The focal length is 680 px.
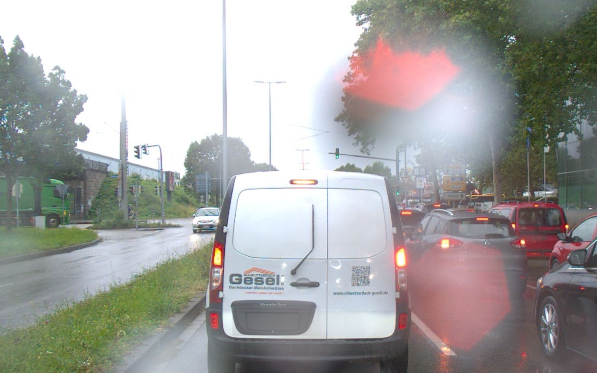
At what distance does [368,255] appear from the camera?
17.9 ft

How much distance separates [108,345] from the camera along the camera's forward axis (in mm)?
6133

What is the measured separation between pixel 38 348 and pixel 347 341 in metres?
2.76

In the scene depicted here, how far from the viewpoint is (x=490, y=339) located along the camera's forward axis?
11.2 meters

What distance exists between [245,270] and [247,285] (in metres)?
0.12

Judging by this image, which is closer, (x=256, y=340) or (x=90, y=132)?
(x=256, y=340)

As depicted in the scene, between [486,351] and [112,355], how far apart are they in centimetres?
714

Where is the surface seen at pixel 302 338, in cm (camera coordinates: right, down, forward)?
(3, 115, 539)

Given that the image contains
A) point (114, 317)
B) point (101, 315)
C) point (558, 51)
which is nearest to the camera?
point (114, 317)

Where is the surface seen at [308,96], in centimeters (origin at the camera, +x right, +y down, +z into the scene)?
(8, -69, 549)

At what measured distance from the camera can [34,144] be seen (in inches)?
1232

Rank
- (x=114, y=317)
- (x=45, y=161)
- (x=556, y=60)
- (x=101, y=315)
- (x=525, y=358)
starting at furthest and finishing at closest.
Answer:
1. (x=45, y=161)
2. (x=556, y=60)
3. (x=525, y=358)
4. (x=101, y=315)
5. (x=114, y=317)

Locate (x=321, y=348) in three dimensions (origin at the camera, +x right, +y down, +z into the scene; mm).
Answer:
(185, 1218, 5329)

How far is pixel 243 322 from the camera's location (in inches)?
214

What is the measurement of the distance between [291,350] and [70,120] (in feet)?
98.8

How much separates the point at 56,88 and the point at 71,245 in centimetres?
730

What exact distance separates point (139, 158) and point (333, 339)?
57.3 meters

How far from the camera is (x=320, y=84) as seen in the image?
5.54 metres

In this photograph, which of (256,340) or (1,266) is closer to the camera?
(256,340)

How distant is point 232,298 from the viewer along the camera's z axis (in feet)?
17.9

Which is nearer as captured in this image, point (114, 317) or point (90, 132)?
point (114, 317)

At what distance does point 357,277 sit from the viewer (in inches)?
214

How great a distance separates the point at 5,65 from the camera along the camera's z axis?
101 ft
